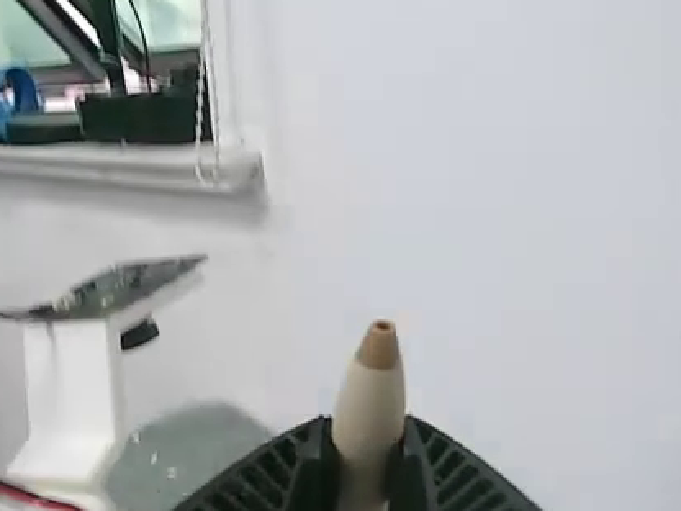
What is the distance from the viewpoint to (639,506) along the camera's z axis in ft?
1.559

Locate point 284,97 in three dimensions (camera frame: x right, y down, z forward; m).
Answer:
(-0.047, -0.133, 0.636)

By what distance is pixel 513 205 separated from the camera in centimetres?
50.6

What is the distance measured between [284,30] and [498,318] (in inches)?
11.72

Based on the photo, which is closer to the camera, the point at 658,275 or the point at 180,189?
the point at 658,275

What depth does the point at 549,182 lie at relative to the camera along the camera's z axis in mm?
486

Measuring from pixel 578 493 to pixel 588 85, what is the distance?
280mm

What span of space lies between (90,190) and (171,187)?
0.135m

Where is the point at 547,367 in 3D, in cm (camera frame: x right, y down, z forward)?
(14.6, 7.9, 50.7)

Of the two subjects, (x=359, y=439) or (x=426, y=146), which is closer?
(x=359, y=439)

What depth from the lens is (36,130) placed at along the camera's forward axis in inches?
33.82

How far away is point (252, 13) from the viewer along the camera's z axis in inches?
25.41

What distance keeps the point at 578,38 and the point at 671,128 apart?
0.273 ft

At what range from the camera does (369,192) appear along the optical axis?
59.0 cm

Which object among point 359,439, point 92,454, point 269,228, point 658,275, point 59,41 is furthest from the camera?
point 59,41

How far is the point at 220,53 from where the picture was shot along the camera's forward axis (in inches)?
26.38

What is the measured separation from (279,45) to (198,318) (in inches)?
11.34

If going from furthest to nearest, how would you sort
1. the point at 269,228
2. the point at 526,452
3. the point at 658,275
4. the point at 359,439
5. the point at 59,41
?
1. the point at 59,41
2. the point at 269,228
3. the point at 526,452
4. the point at 658,275
5. the point at 359,439

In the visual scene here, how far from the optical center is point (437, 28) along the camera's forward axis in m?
0.526

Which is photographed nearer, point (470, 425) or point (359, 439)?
point (359, 439)

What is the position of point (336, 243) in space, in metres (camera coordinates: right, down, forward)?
(-0.003, -0.010, 0.622)

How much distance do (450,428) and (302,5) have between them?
0.358 metres

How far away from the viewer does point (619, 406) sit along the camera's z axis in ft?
1.554
